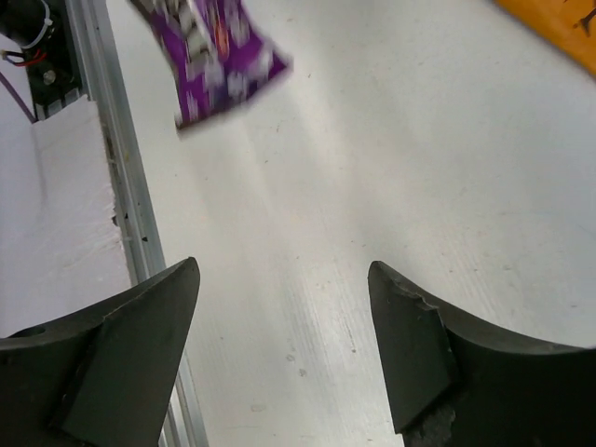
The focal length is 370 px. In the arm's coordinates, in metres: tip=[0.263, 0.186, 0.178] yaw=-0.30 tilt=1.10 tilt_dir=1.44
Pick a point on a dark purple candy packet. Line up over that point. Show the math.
Dark purple candy packet: pixel (222, 62)
Going straight down, the gripper lands at: (351, 283)
Gap right in the image ≈ -0.029 m
Gap up in the image ≈ 0.095 m
Image right, in the arm's axes = (cos(yaw), sin(yaw)) = (cos(-0.30), sin(-0.30)) = (0.955, -0.296)
Image up, in the arm's axes = (-sin(yaw), cos(yaw)) = (0.296, 0.955)
Move = gap right × image right + gap up × image up = -0.029 × (0.955, -0.296) + 0.095 × (0.296, 0.955) = (0.000, 0.099) m
New position = tip + move = (0.263, 0.186) + (0.000, 0.099) = (0.263, 0.285) m
Distance to move = √(0.000² + 0.099²) = 0.099 m
Lined up already (within 0.02 m)? 0.099 ≥ 0.02, so no
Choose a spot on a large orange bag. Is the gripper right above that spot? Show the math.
Large orange bag: pixel (565, 22)
Going straight down, the gripper lands at: (351, 283)
Gap right in the image ≈ 0.164 m
Gap up in the image ≈ 0.187 m
Image right, in the arm's axes = (cos(yaw), sin(yaw)) = (cos(-0.30), sin(-0.30)) = (0.955, -0.296)
Image up, in the arm's axes = (-sin(yaw), cos(yaw)) = (0.296, 0.955)
Move = gap right × image right + gap up × image up = 0.164 × (0.955, -0.296) + 0.187 × (0.296, 0.955) = (0.212, 0.130) m
New position = tip + move = (0.263, 0.186) + (0.212, 0.130) = (0.475, 0.316) m
Distance to move = √(0.212² + 0.130²) = 0.249 m
Lined up (within 0.02 m)? 0.249 ≥ 0.02, so no
